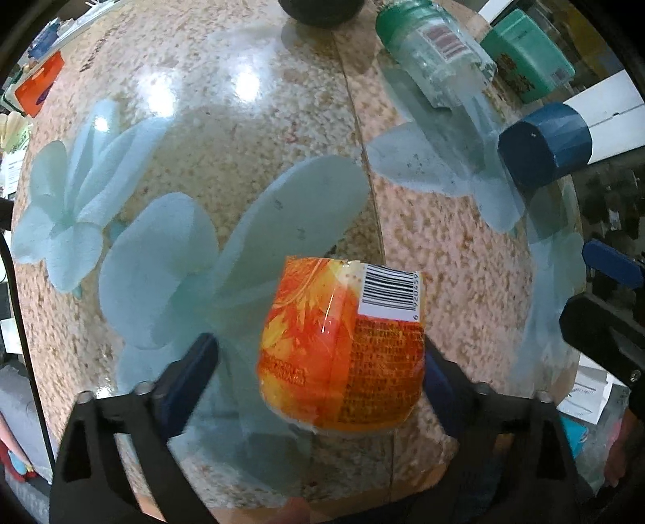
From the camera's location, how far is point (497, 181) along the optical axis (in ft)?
0.491

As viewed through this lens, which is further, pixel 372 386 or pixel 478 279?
pixel 478 279

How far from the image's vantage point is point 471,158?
14.6 cm

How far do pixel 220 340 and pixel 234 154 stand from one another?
101mm

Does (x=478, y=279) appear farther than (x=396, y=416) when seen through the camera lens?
Yes

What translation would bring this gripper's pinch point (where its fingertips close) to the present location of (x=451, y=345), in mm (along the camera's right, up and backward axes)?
(88, -16, -8)

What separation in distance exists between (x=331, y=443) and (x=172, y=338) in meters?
0.114

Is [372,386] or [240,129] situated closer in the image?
[372,386]

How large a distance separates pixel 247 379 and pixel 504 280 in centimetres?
18.8

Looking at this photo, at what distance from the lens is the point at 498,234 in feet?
0.484

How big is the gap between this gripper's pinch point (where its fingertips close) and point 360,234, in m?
0.058

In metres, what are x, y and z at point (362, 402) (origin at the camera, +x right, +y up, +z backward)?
(0.015, -0.045, -0.074)

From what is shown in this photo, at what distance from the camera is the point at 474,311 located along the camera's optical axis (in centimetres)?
14.2

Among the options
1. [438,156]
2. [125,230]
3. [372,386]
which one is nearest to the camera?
[372,386]

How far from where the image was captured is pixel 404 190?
136 mm

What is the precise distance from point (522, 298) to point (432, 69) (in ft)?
0.602

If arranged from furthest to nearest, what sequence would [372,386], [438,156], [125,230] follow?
[438,156] → [125,230] → [372,386]

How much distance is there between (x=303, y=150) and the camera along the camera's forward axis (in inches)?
5.02

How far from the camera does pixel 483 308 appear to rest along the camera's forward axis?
0.144 metres

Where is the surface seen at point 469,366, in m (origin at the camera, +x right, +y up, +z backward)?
(0.108, -0.070, -0.141)

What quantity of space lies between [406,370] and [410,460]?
0.126m

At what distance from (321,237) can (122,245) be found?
0.117 m

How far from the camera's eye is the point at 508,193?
0.152 meters

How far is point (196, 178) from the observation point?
119mm

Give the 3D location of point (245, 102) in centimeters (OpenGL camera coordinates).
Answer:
(-4.4, 10.2, -12.3)

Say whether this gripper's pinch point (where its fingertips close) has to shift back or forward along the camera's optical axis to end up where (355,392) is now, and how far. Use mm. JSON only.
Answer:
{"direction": "back", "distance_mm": 57}

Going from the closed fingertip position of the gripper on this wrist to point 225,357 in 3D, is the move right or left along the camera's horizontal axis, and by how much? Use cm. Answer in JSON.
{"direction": "left", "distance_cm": 4.9}
